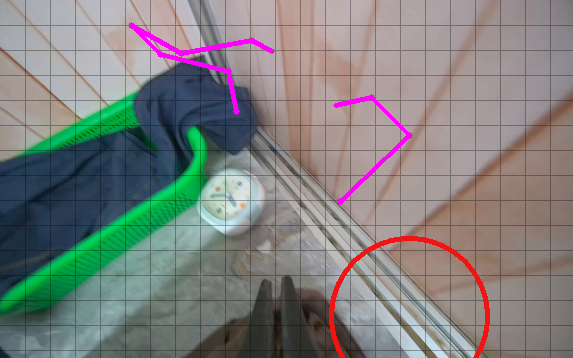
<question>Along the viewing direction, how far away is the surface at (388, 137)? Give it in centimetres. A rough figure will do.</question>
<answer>20 cm</answer>
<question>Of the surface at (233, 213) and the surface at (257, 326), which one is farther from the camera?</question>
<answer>the surface at (233, 213)</answer>
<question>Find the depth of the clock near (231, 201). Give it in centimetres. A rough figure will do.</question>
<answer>31 cm</answer>
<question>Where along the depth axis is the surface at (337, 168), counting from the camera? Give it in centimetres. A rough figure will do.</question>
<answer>31 cm</answer>
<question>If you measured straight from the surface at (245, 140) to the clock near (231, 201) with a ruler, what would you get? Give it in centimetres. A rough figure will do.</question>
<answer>12 cm</answer>
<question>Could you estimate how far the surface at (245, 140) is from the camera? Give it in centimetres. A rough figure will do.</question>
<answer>38 cm</answer>
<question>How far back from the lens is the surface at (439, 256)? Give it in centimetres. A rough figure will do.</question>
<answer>23 cm</answer>
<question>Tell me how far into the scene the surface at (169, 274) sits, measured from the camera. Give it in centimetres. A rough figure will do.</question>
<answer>30 cm</answer>
